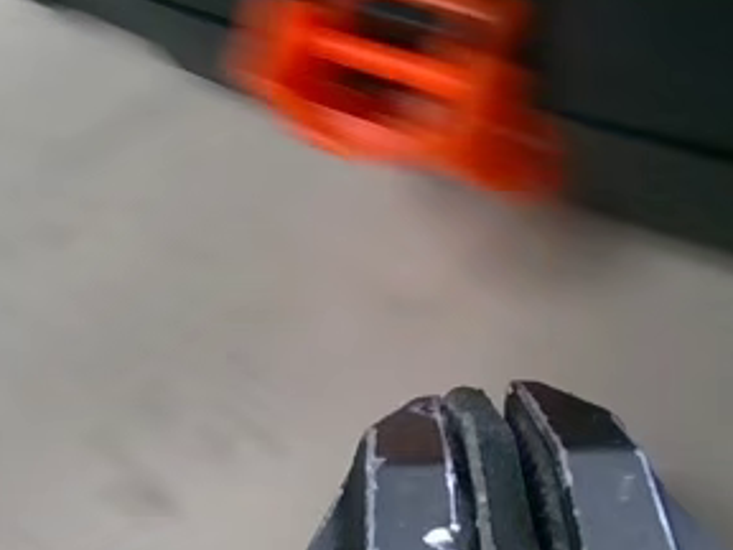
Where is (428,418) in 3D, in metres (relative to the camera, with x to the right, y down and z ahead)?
(0.005, 0.012, 0.080)

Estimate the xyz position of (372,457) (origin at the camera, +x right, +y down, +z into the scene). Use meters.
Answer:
(0.001, 0.014, 0.075)

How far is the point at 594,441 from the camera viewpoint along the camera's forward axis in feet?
0.248

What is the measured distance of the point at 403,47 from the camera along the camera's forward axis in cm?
10.9

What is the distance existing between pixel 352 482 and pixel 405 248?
0.068 meters

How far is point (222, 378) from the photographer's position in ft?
0.457

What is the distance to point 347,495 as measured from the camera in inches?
2.83

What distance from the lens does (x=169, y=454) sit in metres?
0.137

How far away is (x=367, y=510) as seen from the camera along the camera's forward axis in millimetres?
69

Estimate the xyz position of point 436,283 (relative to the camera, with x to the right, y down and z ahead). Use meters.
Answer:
(0.009, 0.001, 0.134)

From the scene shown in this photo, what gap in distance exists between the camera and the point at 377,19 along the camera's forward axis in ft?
0.362

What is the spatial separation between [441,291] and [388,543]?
0.226 feet

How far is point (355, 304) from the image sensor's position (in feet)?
0.450

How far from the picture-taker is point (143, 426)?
5.51 inches
